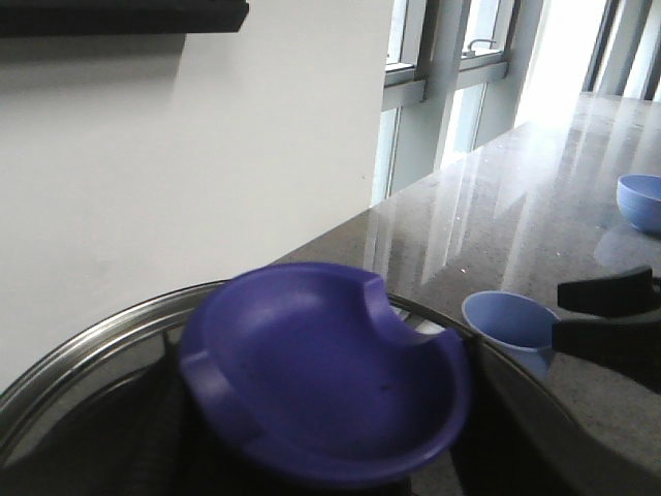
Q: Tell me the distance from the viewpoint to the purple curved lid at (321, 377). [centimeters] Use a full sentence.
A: Judging by eye, the purple curved lid at (321, 377) is 10.0 cm from the camera.
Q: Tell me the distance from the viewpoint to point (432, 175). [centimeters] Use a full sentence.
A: Judging by eye, point (432, 175) is 102.1 cm from the camera.
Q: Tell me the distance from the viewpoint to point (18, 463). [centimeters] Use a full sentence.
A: Judging by eye, point (18, 463) is 6.3 cm from the camera.
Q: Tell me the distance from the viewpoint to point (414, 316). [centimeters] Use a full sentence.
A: Judging by eye, point (414, 316) is 19.9 cm from the camera.
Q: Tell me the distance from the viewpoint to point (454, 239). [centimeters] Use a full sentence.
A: Judging by eye, point (454, 239) is 77.3 cm from the camera.
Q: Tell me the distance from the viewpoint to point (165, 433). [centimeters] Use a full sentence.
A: Judging by eye, point (165, 433) is 7.6 cm from the camera.
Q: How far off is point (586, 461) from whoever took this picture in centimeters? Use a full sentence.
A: The camera sees point (586, 461) at a depth of 6.6 cm.
